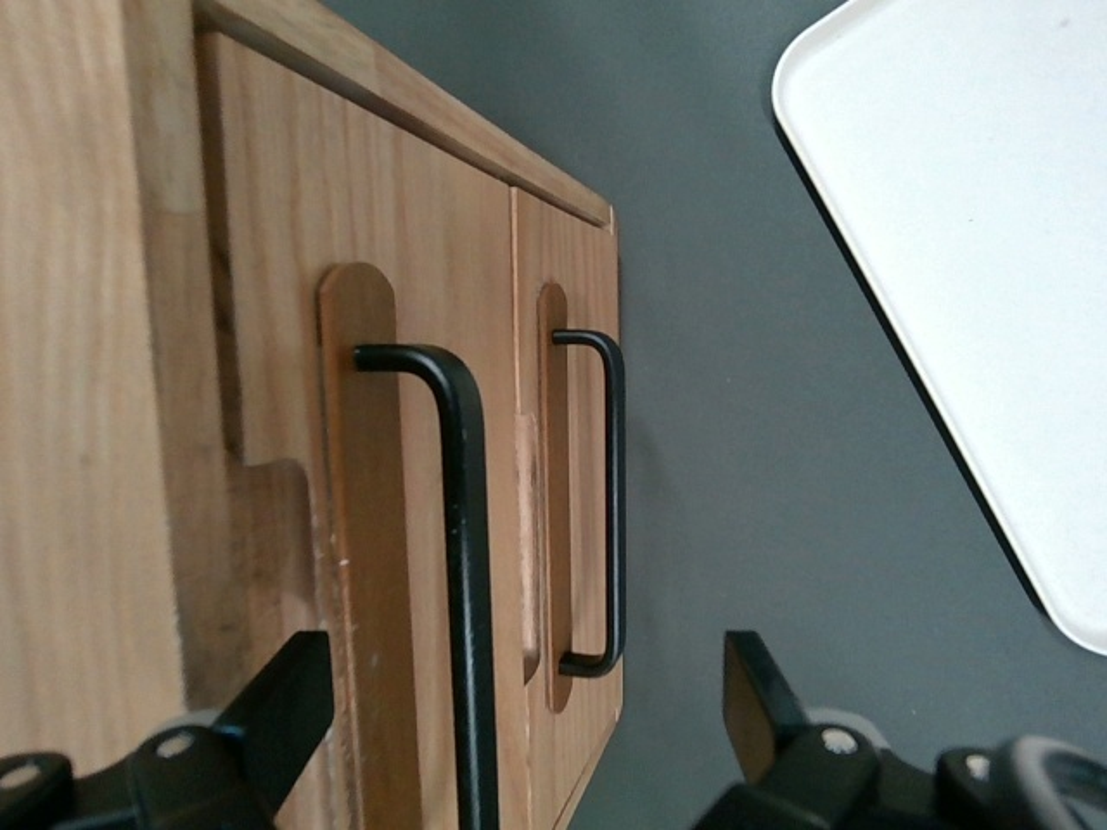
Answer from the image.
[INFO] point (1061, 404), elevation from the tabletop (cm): 0.0
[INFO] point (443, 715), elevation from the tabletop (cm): 26.0
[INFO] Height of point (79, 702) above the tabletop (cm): 34.3
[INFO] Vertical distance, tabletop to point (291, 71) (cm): 29.6
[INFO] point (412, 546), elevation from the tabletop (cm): 26.9
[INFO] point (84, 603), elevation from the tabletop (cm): 34.2
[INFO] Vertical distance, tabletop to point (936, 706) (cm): 0.0
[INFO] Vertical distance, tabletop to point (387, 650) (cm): 28.5
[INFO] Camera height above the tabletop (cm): 42.7
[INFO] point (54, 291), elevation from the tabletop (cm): 34.1
